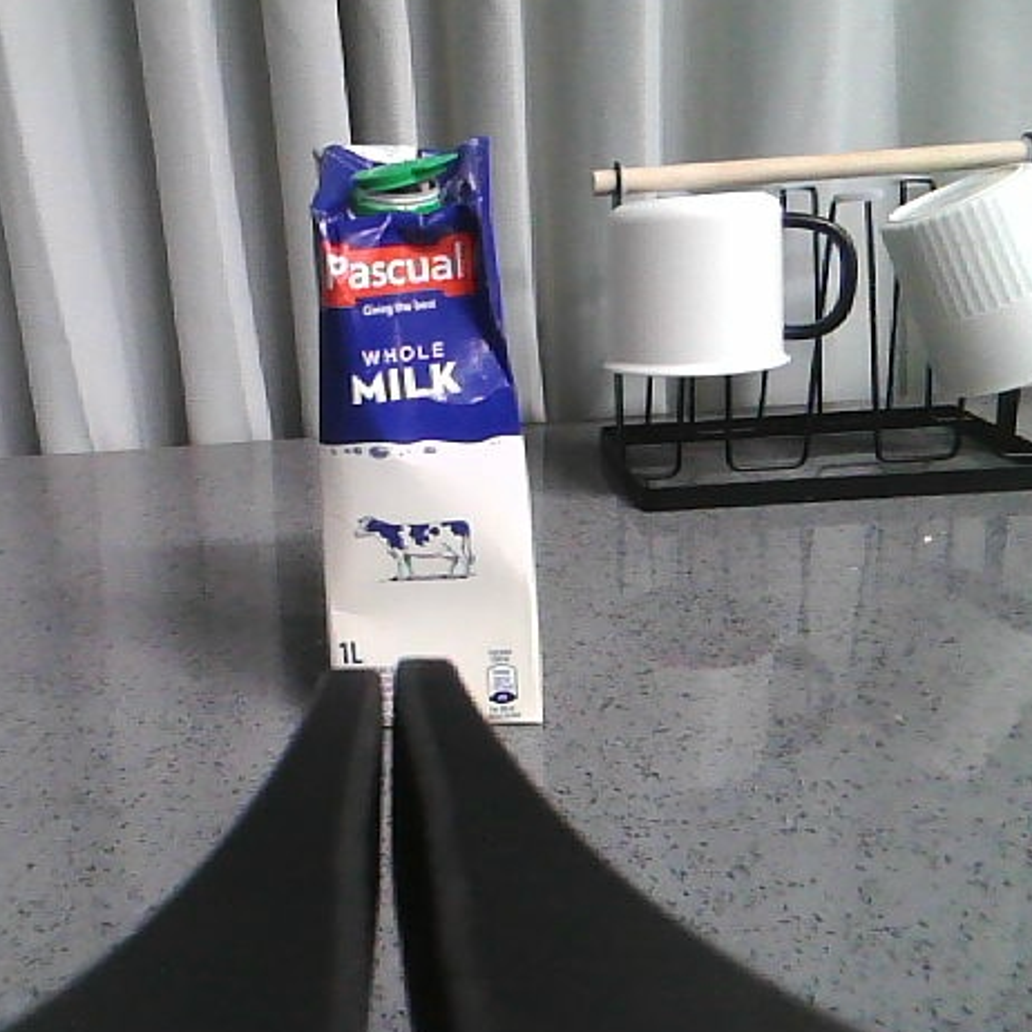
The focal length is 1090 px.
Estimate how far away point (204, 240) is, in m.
0.740
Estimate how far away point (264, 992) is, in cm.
6.2
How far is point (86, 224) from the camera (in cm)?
74.7
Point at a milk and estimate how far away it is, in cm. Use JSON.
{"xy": [418, 425], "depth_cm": 35.3}
